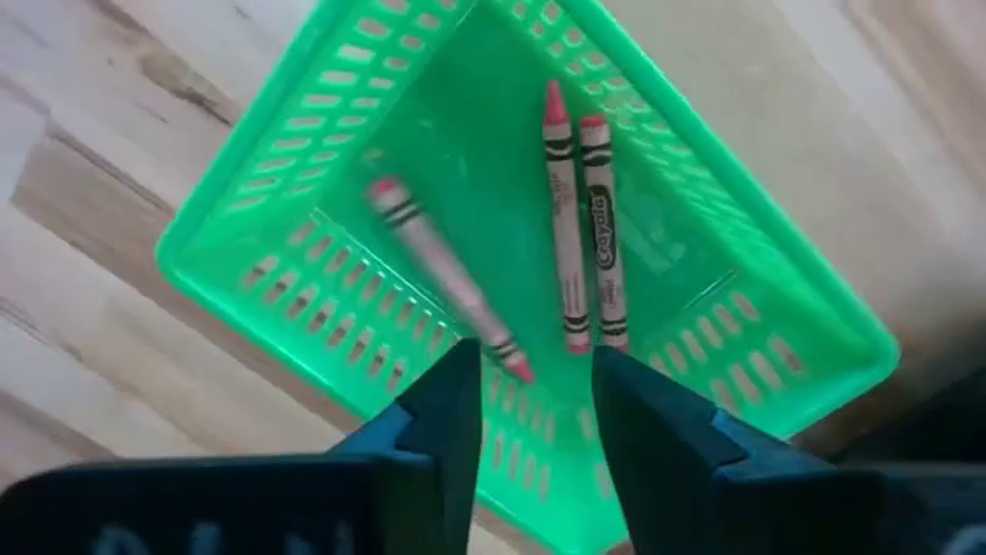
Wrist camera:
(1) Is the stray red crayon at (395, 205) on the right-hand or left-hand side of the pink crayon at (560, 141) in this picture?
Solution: left
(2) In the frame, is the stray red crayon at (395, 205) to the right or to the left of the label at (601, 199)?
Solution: left
